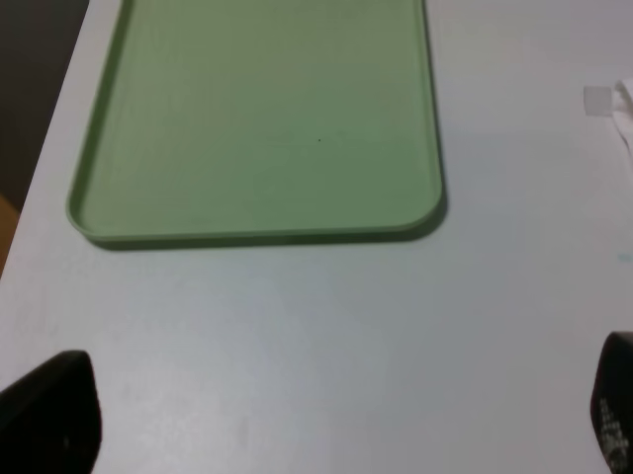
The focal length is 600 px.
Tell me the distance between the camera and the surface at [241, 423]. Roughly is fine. 339 millimetres
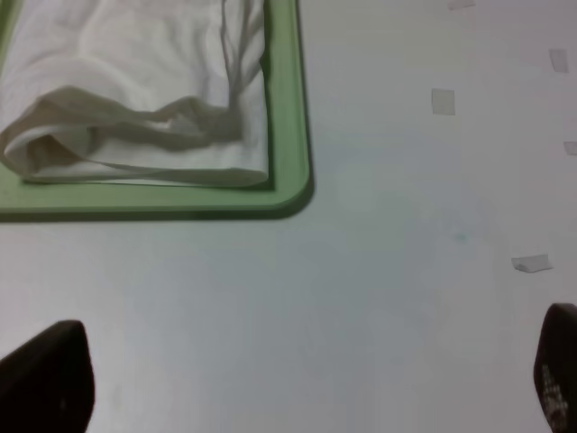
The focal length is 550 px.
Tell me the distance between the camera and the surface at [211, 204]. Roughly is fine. 394 millimetres
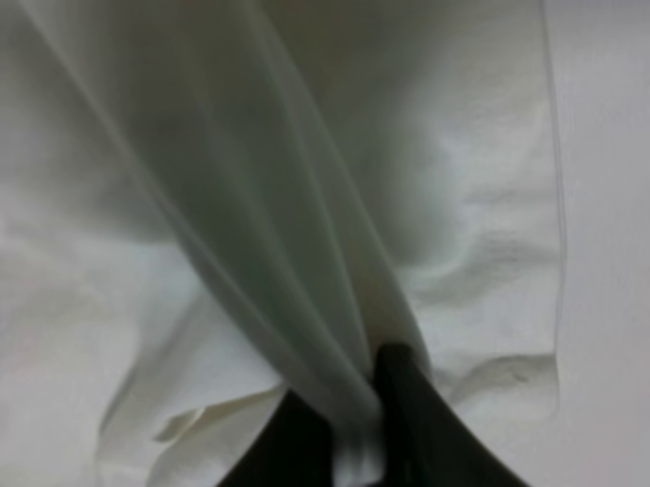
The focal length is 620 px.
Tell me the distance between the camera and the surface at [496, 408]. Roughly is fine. 198 millimetres
